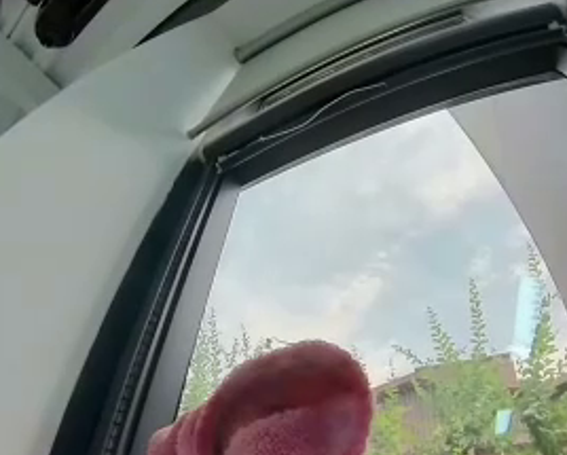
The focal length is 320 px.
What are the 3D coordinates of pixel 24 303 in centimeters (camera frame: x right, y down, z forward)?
(-27.0, 6.1, 27.0)

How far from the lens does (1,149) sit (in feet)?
1.02

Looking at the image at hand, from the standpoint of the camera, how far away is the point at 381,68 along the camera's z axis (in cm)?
52.2

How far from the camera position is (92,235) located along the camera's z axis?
385 millimetres

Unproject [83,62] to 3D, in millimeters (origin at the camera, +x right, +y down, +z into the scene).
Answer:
(-989, -922, 1519)

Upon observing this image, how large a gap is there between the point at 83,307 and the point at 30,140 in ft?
0.74

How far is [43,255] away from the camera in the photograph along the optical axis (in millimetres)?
313

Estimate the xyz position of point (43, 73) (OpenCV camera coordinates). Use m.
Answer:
(-1.268, -0.949, 1.544)

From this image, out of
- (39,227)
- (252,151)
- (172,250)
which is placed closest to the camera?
(39,227)

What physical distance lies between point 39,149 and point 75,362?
0.898 feet

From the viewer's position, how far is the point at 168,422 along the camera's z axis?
31.3 cm

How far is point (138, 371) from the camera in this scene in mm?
316

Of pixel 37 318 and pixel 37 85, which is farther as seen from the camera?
pixel 37 85

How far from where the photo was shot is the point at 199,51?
0.91 m

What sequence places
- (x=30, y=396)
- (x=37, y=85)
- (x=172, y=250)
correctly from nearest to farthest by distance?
(x=30, y=396), (x=172, y=250), (x=37, y=85)

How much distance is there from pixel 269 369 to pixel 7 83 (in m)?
2.04

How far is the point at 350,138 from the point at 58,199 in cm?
51.1

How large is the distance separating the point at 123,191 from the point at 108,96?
184 mm

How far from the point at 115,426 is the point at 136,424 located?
2.5 centimetres

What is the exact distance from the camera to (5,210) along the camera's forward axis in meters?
0.29

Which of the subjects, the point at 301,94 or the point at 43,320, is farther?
the point at 301,94

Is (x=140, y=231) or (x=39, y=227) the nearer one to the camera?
(x=39, y=227)

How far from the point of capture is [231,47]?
116.4 cm
